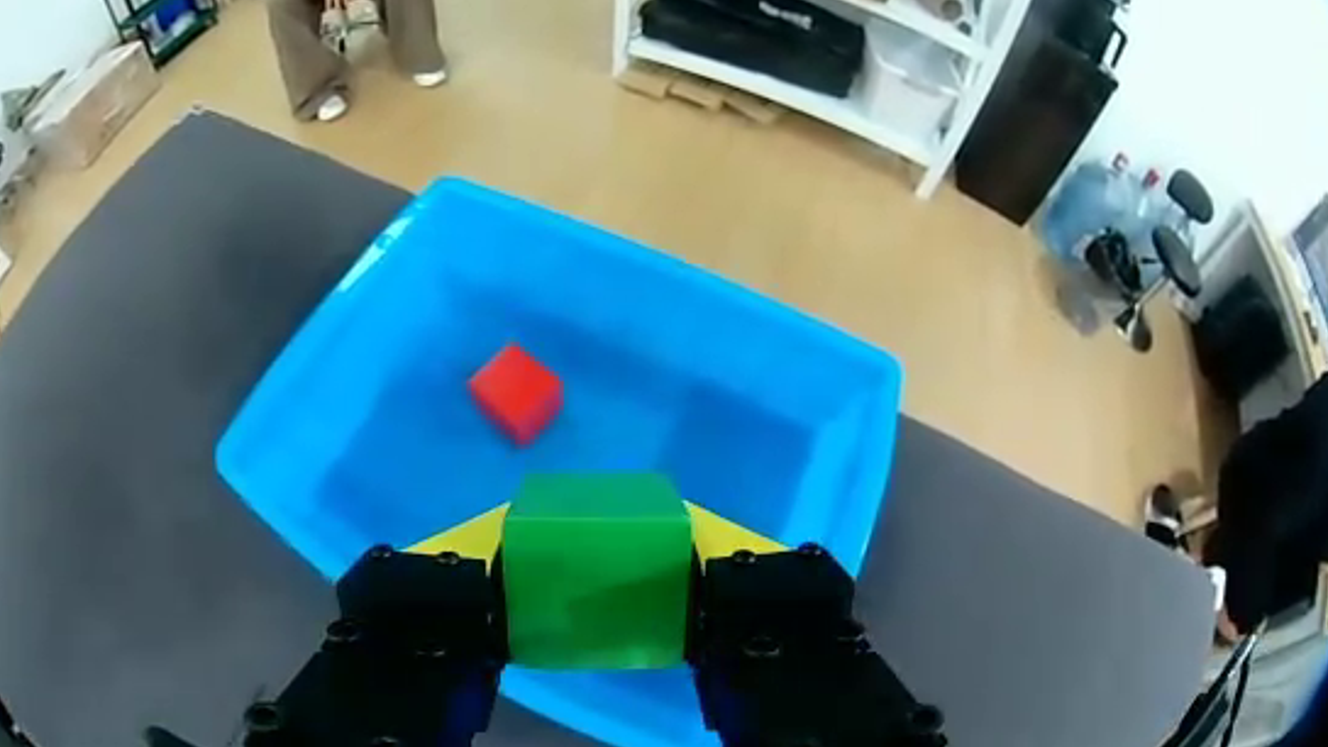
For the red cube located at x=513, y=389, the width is 3.7 centimeters.
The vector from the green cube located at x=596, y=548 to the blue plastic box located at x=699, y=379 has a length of 16.8 centimeters.
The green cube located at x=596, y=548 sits 9.1 centimeters from the camera.
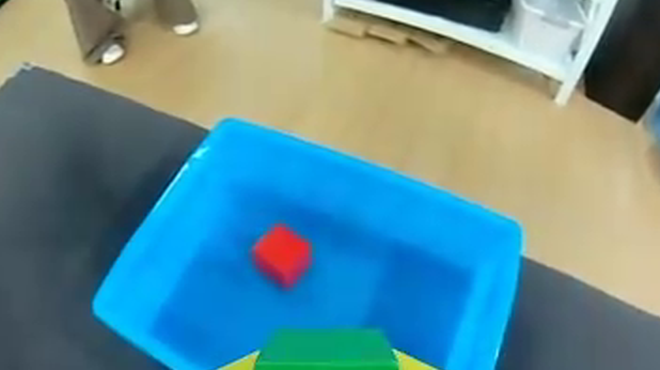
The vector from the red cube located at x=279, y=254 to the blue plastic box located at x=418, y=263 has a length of 10.7 centimeters.
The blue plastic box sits 30.2 centimeters from the camera.
